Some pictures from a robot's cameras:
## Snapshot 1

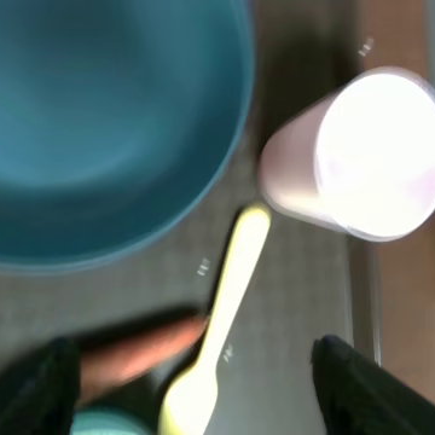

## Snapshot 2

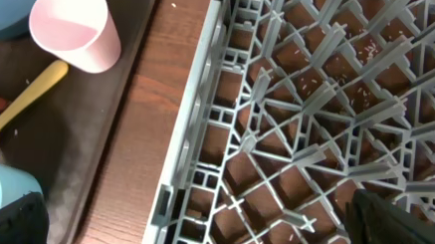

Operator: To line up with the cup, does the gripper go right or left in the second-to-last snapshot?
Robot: right
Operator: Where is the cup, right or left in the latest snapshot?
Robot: left
